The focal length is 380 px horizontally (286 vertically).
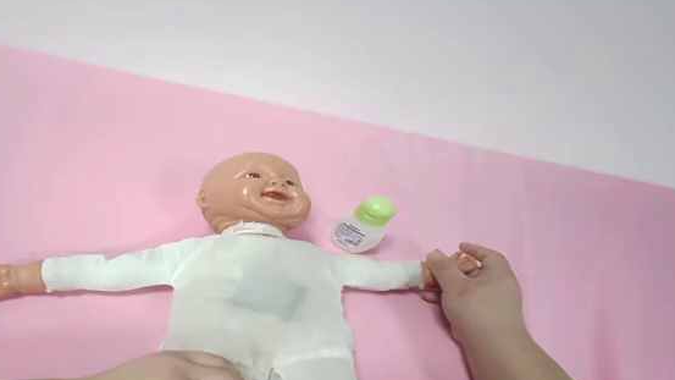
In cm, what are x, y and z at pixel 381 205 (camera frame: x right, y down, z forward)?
(4.6, 2.3, 44.8)

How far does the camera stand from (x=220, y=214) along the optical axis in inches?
14.47

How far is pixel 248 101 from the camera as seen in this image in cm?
75.5

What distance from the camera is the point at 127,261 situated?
319 millimetres

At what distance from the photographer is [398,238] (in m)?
0.558

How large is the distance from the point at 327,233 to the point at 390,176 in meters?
0.240

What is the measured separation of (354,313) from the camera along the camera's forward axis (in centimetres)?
40.6

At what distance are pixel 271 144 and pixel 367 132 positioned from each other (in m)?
0.233

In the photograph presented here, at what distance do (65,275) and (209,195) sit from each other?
172 mm

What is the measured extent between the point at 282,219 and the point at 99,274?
18.7 centimetres

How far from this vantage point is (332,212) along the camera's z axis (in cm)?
55.0

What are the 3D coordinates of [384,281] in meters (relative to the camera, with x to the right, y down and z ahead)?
(0.052, 0.133, 0.427)

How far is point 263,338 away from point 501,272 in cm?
27.1

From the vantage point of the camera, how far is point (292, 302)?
30.9 centimetres

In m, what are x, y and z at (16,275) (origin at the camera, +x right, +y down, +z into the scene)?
(-0.282, 0.093, 0.275)

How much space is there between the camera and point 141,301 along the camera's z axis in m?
0.307

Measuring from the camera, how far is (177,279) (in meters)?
0.325
